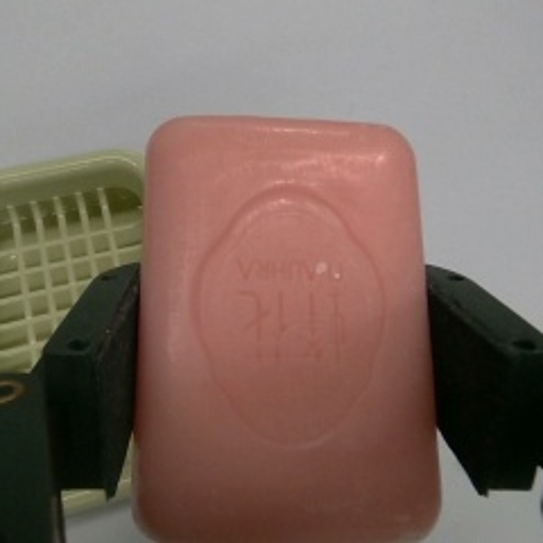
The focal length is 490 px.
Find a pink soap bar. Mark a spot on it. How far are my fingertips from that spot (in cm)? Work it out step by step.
Where the fingertips would meet: at (266, 304), depth ~ 11.4 cm
Pink soap bar: at (286, 433), depth ~ 7.8 cm
Ahead = object depth - fingertip depth = 7.8 - 11.4 = -3.6 cm
Right of the fingertips ~ 0.0 cm
Down from the fingertips ~ 1.8 cm
Distance = sqrt(ahead**2 + right**2 + down**2) = sqrt((-3.6)**2 + 0.0**2 + 1.8**2) = 4.0 cm
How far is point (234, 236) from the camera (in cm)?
8.2
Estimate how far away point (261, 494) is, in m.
0.08
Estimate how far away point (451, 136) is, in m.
0.24
